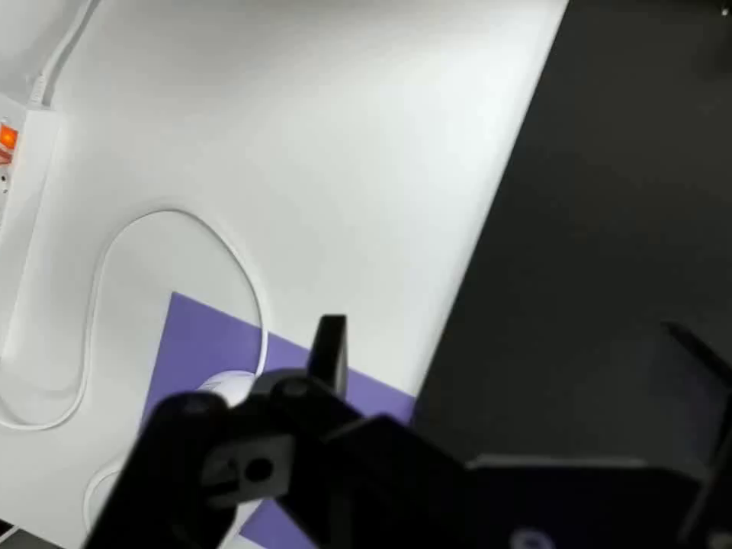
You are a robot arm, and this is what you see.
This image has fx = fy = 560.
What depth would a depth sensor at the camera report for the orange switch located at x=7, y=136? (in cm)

59.8

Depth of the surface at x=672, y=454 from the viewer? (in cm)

50.6

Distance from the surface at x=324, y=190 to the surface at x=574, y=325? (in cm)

27.0

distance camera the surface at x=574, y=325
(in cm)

50.7

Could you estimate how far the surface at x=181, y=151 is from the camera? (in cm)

58.5

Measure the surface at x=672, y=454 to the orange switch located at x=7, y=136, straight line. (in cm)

73.0

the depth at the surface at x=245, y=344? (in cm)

61.1

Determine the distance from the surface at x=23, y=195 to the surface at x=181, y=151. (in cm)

19.2

